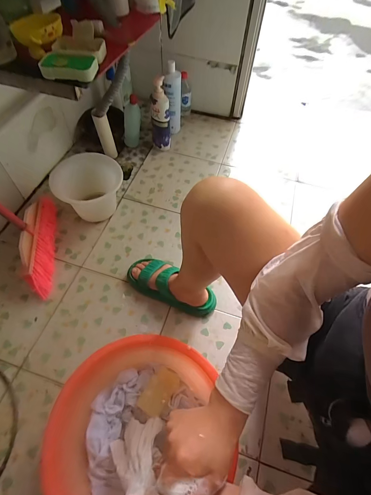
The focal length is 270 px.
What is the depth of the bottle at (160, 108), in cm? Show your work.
Endpoints: (160, 76), (163, 151)
Physical span ≈ 28.3 cm
Span in pixels = √((163 − 160)² + (151 − 76)²) = 75 px
Depth = focal length × physical span / span in pixels = 270 × 28.3 / 75 = 101.9 cm
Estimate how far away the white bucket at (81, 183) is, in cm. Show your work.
Endpoints: (48, 180), (123, 180)
Physical span ≈ 24.5 cm
Span in pixels = 123 − 48 = 75 px
Depth = focal length × physical span / span in pixels = 270 × 24.5 / 75 = 88.2 cm
